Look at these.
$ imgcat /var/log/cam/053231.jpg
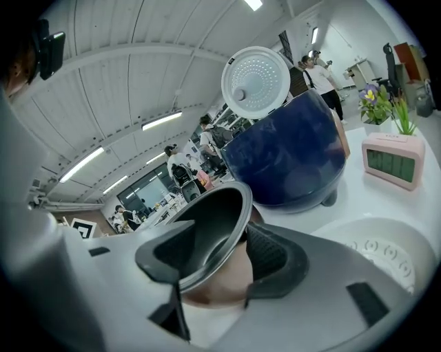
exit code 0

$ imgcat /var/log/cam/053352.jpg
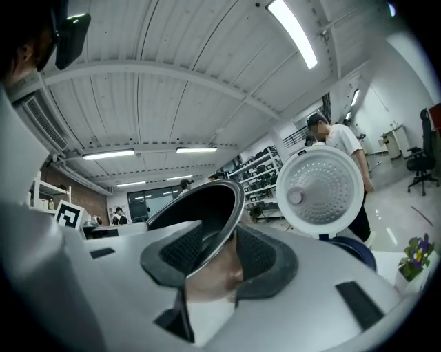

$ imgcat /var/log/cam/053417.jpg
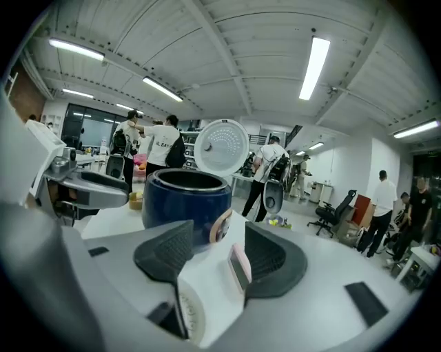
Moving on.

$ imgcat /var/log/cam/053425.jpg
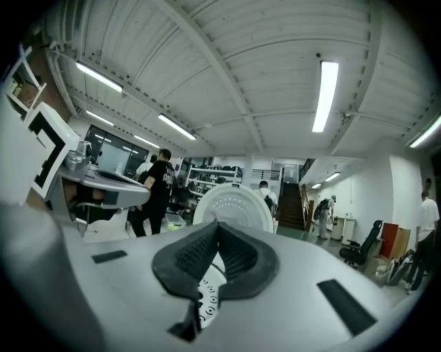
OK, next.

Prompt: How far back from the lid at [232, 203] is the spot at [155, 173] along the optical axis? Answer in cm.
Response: 91.6 cm

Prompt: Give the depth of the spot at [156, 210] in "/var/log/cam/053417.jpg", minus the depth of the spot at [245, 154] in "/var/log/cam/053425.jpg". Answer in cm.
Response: -321.9 cm

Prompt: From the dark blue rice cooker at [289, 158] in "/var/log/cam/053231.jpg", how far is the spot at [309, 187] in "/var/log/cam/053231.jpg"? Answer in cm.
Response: 5.3 cm

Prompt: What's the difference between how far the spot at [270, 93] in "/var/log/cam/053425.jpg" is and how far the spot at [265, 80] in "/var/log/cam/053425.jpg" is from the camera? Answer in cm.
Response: 19.4 cm

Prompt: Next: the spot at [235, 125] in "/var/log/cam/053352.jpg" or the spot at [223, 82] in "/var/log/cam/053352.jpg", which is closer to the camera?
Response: The spot at [223, 82] in "/var/log/cam/053352.jpg"

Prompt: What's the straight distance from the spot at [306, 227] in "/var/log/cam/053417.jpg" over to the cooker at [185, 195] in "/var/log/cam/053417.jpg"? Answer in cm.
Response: 288.5 cm

